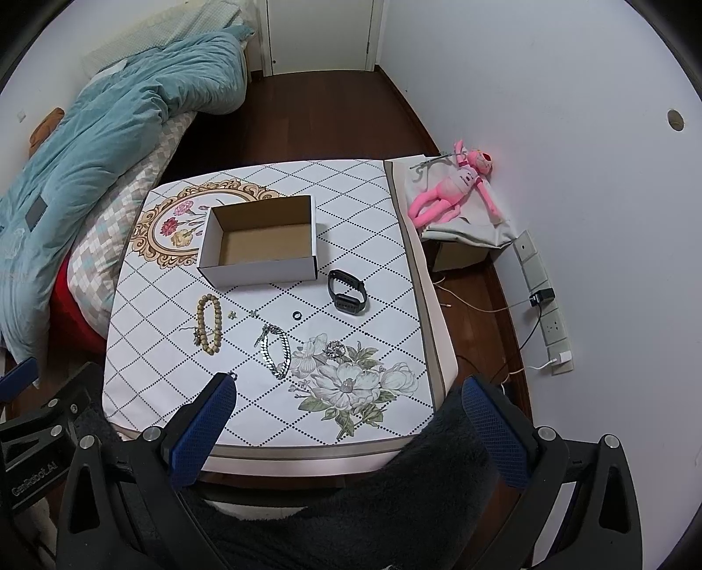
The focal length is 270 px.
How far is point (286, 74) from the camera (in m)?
1.613
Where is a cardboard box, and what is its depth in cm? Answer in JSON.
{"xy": [257, 242], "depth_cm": 44.4}
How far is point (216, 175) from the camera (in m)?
0.512
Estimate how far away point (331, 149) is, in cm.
118.6
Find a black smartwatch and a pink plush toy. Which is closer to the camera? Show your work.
Black smartwatch: at (347, 303), depth ≈ 38.3 cm
Pink plush toy: at (447, 194), depth ≈ 82.4 cm
Compare the depths: 38.3 < 82.4
Closer: black smartwatch
